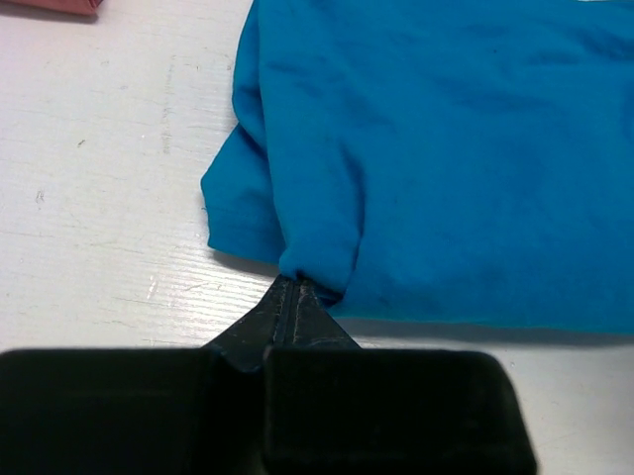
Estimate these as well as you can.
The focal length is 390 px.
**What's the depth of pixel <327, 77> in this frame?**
8.2 in

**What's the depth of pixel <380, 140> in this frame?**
7.8 in

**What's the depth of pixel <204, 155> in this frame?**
8.0 in

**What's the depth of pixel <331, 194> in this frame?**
7.0 in

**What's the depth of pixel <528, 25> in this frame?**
9.3 in

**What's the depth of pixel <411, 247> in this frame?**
6.7 in

